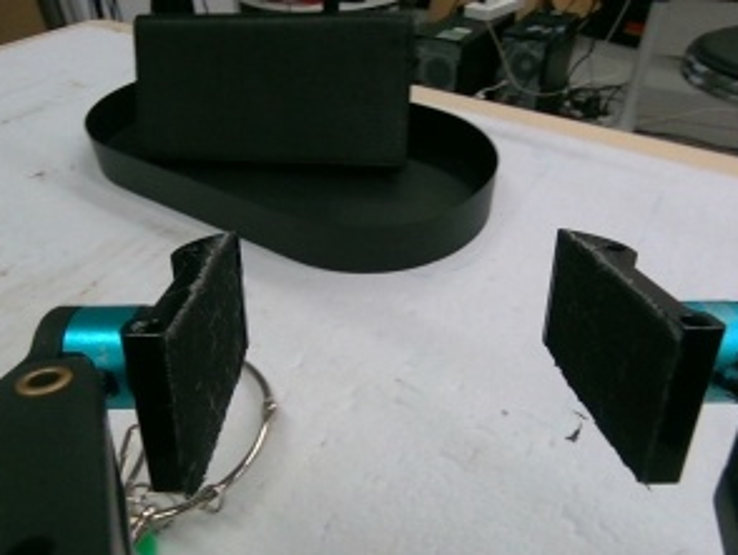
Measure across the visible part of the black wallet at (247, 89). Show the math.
Physical size ~ 18.3 cm
Opposite edges: (136, 89), (407, 89)
Apparent size = 407 - 136 = 271 px
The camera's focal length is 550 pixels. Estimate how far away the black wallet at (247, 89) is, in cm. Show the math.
Distance = focal length * physical size / apparent size = 550 * 18.3 / 271 = 37.1 cm
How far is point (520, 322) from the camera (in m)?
0.256
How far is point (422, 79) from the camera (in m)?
1.580
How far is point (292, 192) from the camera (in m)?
0.349
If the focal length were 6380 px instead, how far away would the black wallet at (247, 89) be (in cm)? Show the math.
Distance = focal length * physical size / apparent size = 6380 * 18.3 / 271 = 430.8 cm
